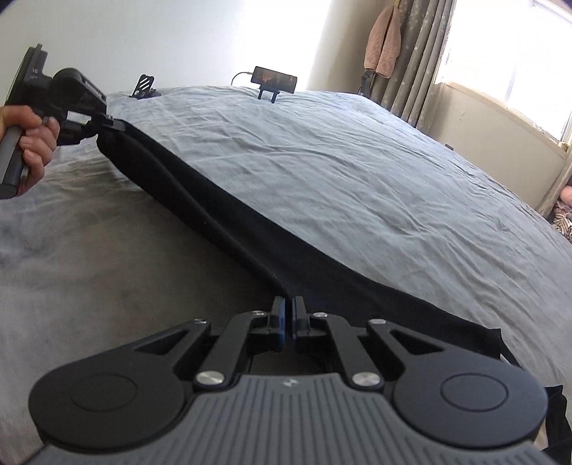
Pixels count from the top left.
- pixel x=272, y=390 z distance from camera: 2.1 in.
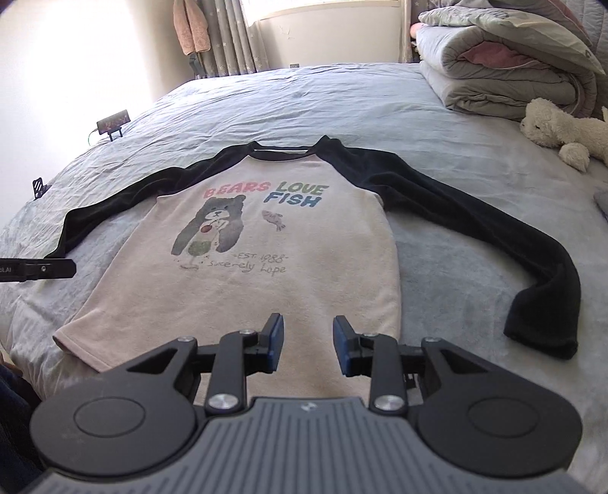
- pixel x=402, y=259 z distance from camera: 11.2 in.
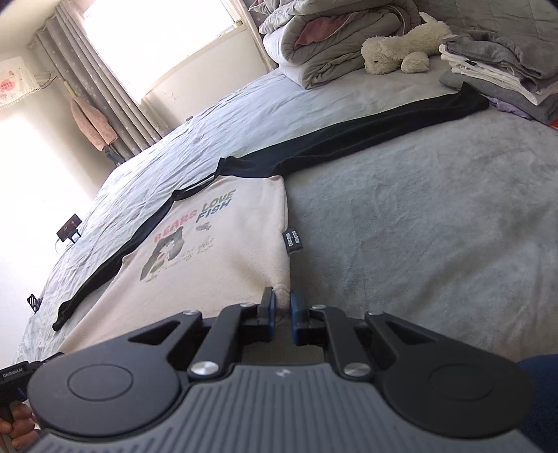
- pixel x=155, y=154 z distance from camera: 49.7 in.
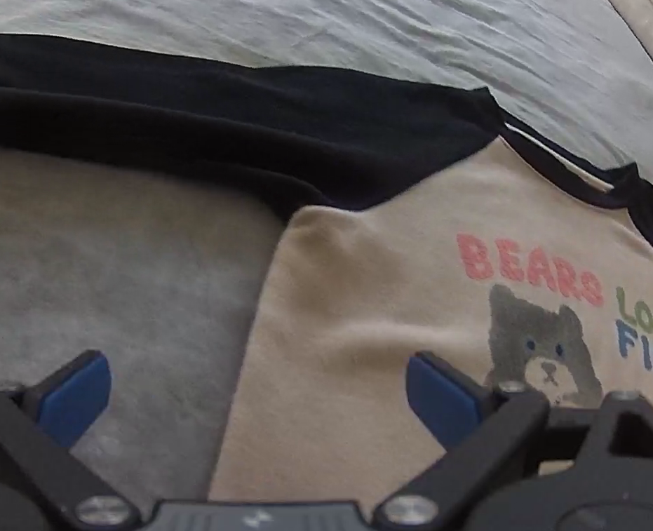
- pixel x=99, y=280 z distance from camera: 7.3 in.
